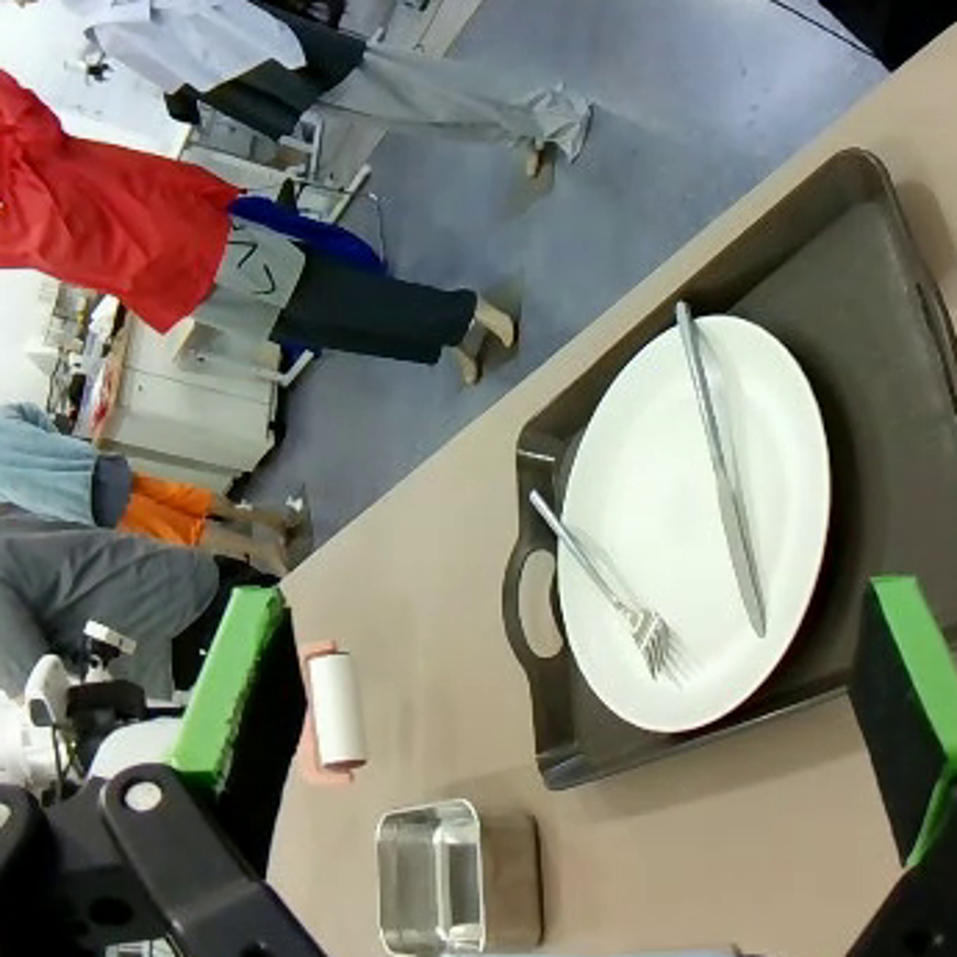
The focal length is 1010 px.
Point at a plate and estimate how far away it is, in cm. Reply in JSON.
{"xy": [697, 495], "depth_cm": 62.0}
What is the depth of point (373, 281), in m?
2.66
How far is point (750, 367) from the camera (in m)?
0.60
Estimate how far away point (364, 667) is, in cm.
100.9
